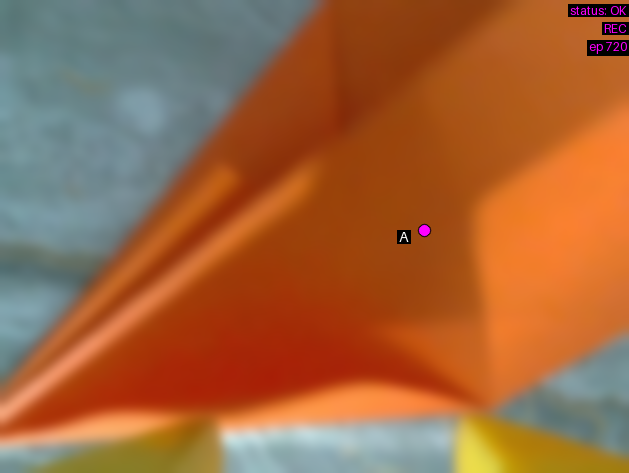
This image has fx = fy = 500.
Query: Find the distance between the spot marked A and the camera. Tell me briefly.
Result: Approximately 5 in.
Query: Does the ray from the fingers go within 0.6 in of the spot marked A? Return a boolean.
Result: False
